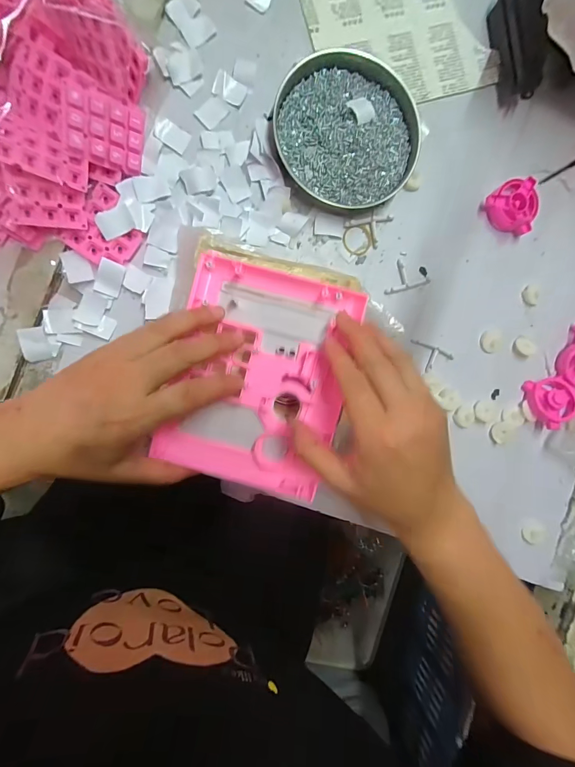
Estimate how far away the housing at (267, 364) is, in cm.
26.9
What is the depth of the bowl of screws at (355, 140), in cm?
32.6
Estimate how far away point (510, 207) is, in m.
0.349
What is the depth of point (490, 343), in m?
0.366
